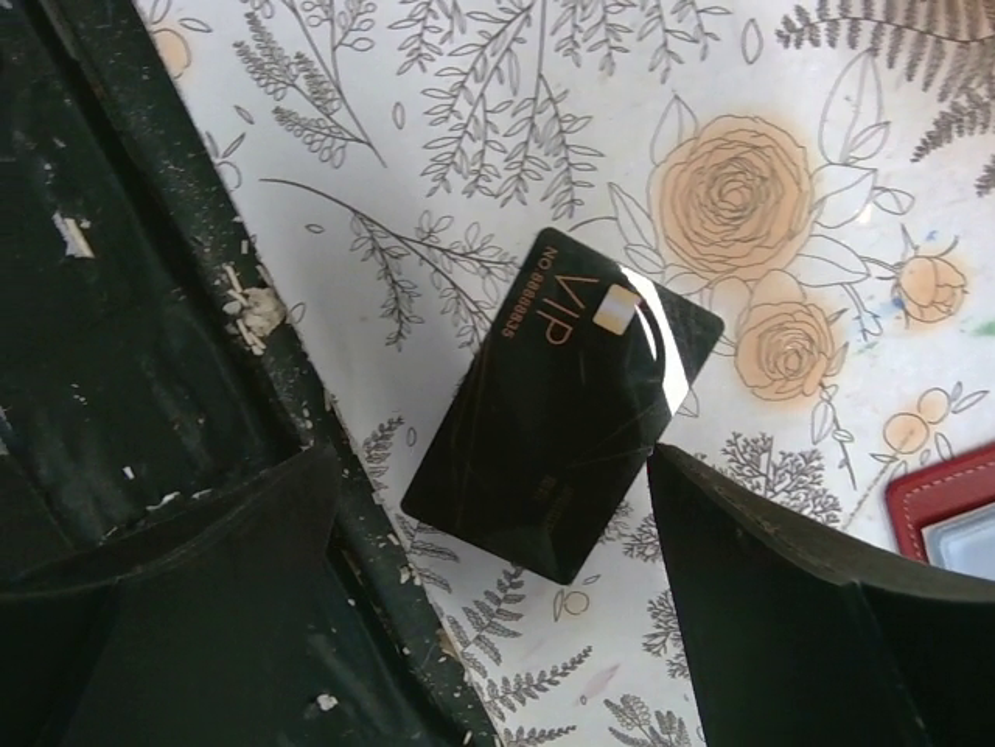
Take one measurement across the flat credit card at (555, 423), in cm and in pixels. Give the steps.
Actual span ≈ 8.5 cm
Edges: (488, 552), (635, 274)
Span in the image = sqrt((635 - 488)^2 + (552 - 274)^2) = 314 px
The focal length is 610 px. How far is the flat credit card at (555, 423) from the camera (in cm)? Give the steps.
Depth = focal length * actual span / span in the image = 610 * 8.5 / 314 = 16.5 cm
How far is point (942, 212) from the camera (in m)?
0.151
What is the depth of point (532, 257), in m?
0.152
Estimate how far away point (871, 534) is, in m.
0.172
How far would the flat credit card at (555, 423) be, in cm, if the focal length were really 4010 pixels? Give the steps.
Depth = focal length * actual span / span in the image = 4010 * 8.5 / 314 = 108.6 cm
